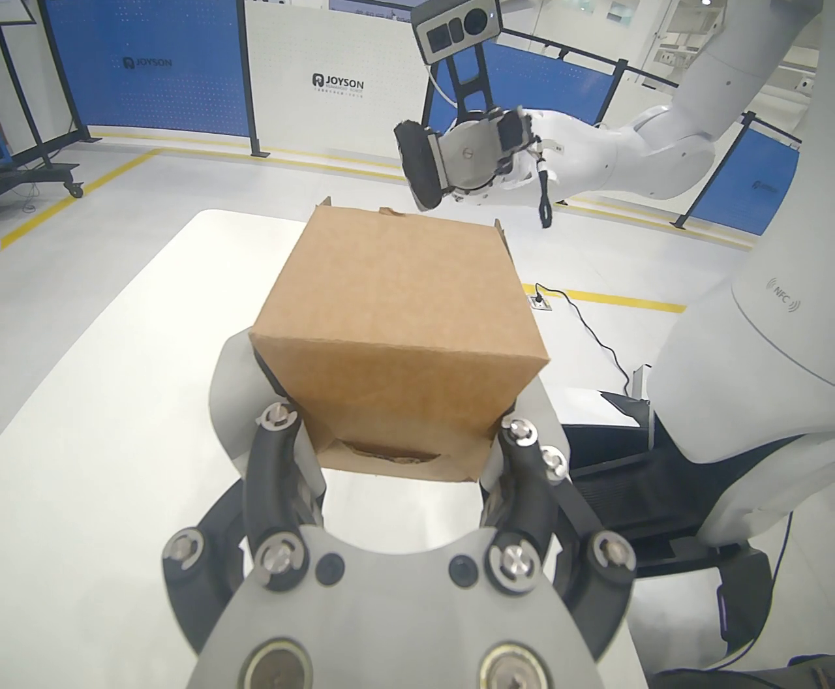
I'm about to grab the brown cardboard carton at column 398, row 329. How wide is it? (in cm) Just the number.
7.6
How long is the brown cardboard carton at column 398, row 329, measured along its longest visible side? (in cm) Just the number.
10.7
